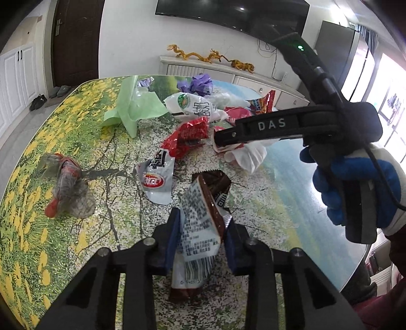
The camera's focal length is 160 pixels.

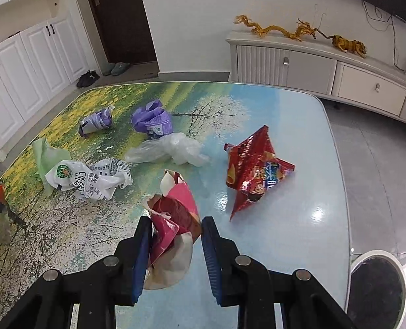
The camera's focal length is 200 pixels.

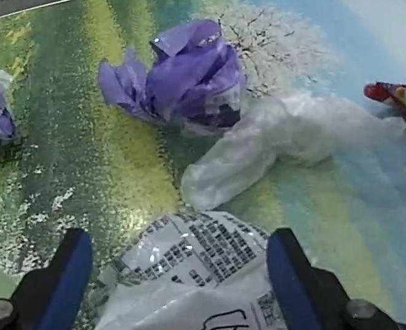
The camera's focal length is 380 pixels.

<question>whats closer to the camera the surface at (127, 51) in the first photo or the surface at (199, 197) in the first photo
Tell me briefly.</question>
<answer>The closer one is the surface at (199, 197) in the first photo.</answer>
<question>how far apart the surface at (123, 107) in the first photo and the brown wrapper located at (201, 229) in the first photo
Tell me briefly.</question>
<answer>Roughly 17.4 centimeters.</answer>
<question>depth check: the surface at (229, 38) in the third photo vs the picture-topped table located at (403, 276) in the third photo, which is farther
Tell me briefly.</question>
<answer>The farther one is the surface at (229, 38) in the third photo.</answer>
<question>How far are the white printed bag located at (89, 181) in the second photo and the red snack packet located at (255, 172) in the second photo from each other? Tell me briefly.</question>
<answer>Just about 16.1 centimeters.</answer>
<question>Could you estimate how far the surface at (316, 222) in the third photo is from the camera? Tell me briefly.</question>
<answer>Looks like 16.9 centimeters.</answer>
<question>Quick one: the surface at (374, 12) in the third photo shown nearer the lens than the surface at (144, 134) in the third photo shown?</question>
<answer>No</answer>
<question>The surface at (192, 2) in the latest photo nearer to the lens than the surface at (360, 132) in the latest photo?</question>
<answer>No</answer>
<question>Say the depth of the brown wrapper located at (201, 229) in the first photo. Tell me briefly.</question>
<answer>The camera is 9.4 centimeters from the brown wrapper located at (201, 229) in the first photo.</answer>
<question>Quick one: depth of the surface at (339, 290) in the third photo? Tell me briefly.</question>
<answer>Around 8.5 centimeters.</answer>
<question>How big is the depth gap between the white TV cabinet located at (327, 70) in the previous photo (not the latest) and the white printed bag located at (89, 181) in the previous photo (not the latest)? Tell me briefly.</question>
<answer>My estimate is 72.4 centimeters.</answer>
